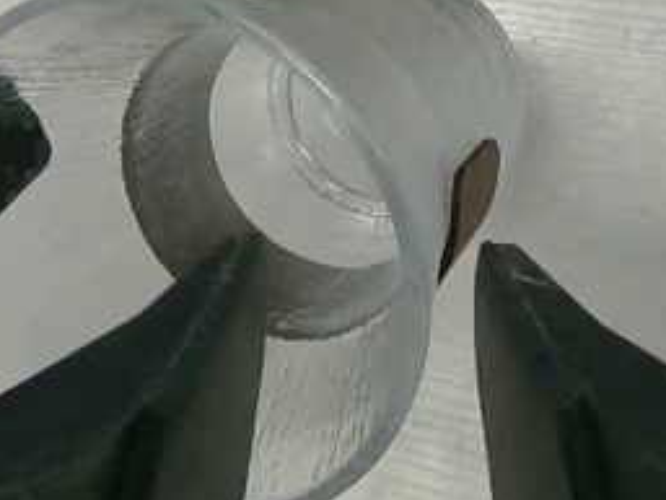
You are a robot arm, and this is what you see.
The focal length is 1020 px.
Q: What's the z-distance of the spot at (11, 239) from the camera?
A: 18.0 cm
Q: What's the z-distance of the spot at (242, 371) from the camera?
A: 13.2 cm
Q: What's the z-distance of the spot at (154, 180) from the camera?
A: 19.4 cm
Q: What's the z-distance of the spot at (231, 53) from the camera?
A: 19.6 cm
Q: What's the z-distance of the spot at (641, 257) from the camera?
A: 27.7 cm
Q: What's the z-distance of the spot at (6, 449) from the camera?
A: 7.7 cm
